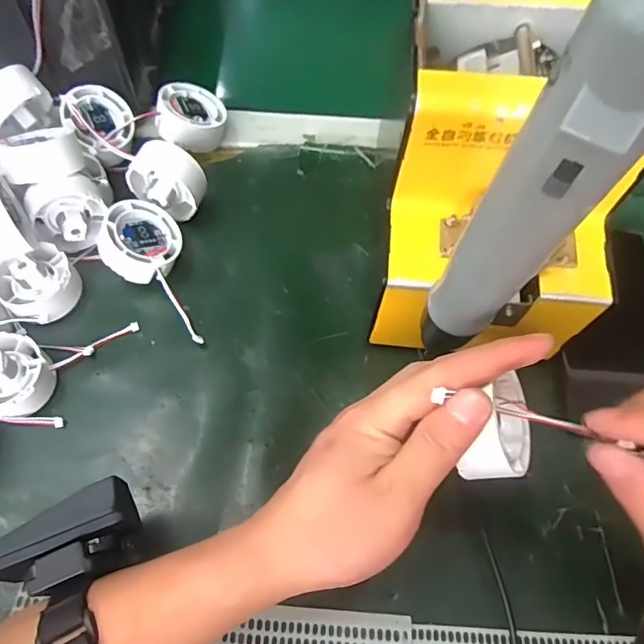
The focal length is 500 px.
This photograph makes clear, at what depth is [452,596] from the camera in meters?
0.274

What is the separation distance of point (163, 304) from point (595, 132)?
0.954 ft

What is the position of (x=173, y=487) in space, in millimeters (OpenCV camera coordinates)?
(-94, 105, 297)

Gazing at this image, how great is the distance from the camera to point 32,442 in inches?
12.01

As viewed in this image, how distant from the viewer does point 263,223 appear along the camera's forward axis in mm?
395

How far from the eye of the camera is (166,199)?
37.7 cm

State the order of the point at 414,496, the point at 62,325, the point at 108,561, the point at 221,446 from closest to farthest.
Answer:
the point at 414,496 → the point at 108,561 → the point at 221,446 → the point at 62,325

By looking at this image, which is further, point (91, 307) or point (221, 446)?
point (91, 307)

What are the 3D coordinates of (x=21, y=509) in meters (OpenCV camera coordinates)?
(-0.190, 0.119, 0.289)

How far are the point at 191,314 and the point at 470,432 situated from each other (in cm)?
22.6

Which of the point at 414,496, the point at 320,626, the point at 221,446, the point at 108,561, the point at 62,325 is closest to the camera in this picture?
the point at 414,496

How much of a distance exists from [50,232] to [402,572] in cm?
33.9

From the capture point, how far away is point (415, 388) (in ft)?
0.705

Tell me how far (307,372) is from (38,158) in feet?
0.770

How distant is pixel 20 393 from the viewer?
0.302 meters

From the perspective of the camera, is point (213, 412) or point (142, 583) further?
point (213, 412)

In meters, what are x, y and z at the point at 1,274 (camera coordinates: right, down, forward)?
(-0.230, -0.032, 0.348)

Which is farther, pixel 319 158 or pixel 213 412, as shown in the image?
pixel 319 158

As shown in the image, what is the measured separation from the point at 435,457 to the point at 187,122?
328 millimetres

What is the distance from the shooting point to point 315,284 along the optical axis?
14.63 inches

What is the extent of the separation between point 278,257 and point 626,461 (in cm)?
25.5

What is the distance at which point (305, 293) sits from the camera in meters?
0.366

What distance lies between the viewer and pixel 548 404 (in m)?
0.340
